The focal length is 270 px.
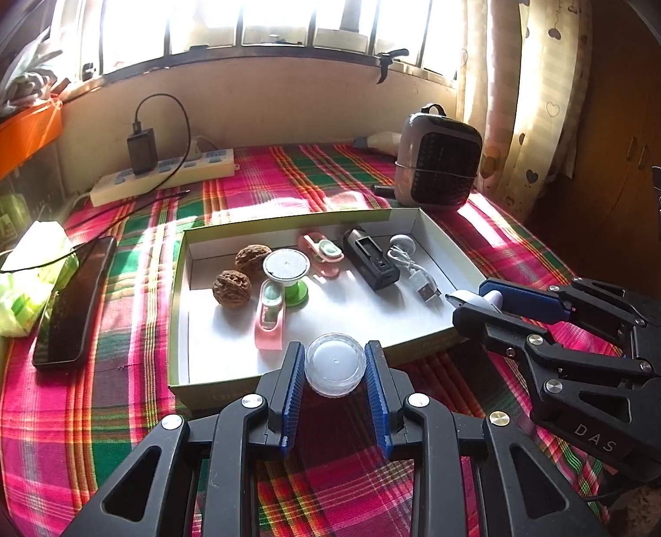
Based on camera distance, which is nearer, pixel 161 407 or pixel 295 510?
pixel 295 510

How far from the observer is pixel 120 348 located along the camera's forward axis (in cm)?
15.5

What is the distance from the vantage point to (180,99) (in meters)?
0.371

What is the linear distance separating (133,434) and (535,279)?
43.6cm

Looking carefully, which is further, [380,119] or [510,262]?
[380,119]

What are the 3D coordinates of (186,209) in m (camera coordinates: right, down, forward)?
(-0.183, -0.077, 0.301)

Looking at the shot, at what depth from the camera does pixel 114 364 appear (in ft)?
0.474

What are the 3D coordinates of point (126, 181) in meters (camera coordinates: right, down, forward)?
(-0.319, -0.141, 0.317)

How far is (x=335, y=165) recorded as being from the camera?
453mm

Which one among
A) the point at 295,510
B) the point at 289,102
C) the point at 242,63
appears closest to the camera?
the point at 295,510

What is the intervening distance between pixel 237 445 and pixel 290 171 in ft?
1.353

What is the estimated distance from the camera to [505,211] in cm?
42.5

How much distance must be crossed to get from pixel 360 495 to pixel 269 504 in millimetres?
51

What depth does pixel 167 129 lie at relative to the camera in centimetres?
39.3

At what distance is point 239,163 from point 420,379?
430 mm

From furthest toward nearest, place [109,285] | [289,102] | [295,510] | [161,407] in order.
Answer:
[289,102] → [109,285] → [161,407] → [295,510]

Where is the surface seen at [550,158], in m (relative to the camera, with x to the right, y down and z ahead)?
(0.739, -0.383, 0.626)

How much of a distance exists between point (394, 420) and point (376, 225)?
0.750 feet

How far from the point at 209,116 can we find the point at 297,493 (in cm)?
56.0

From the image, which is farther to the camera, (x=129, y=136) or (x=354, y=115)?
(x=354, y=115)

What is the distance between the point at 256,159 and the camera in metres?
0.447

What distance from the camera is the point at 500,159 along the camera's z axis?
43.9cm

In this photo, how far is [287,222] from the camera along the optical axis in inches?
9.53
